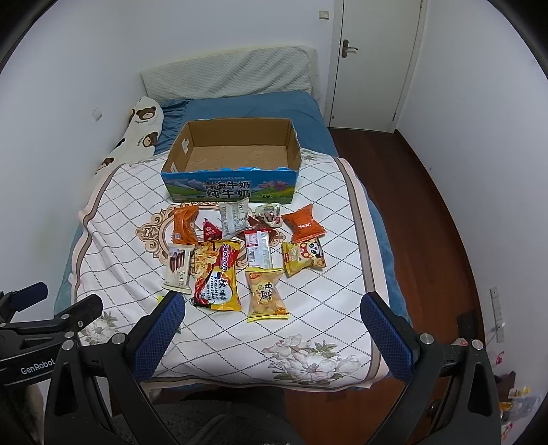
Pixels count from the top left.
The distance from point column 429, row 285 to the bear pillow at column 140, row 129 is 228.5 cm.
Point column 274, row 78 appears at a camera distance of 141.5 cm.
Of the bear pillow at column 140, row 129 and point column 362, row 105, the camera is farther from point column 362, row 105.
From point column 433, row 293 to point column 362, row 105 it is 183.1 cm.
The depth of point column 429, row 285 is 113.3 cm.
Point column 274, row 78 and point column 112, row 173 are 149.3 cm apart.
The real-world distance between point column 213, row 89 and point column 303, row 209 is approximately 158.1 cm.
